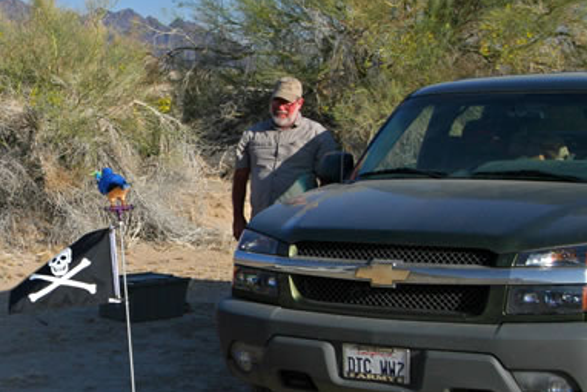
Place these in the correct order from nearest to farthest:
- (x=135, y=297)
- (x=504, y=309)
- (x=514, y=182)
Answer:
(x=504, y=309) → (x=514, y=182) → (x=135, y=297)

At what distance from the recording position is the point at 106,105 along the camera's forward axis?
48.6 feet

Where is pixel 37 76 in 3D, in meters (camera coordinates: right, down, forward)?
(-3.17, -1.49, 14.34)

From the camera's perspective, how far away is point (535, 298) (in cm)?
499

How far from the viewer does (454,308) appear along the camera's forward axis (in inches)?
202

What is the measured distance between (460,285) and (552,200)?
72cm

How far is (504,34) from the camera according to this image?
17.6 meters

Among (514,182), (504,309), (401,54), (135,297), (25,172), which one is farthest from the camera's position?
(401,54)

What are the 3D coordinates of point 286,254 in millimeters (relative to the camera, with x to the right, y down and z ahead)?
(-33, 275, 5526)

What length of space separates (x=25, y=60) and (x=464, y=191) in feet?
32.1

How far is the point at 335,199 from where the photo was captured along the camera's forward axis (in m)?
5.92

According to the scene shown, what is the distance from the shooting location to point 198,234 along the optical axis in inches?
565

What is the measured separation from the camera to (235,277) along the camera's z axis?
5.79 m

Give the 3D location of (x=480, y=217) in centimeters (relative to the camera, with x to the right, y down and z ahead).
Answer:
(83, 10, 527)

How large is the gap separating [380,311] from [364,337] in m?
0.14

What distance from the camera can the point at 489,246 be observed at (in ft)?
16.5

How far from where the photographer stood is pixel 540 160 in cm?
623

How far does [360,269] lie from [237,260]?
0.73m

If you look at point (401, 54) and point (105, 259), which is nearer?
point (105, 259)

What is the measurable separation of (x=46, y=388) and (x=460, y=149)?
2961 millimetres

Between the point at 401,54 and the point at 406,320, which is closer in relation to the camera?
the point at 406,320

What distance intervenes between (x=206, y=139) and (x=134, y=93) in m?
3.93

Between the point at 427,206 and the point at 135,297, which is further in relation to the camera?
the point at 135,297
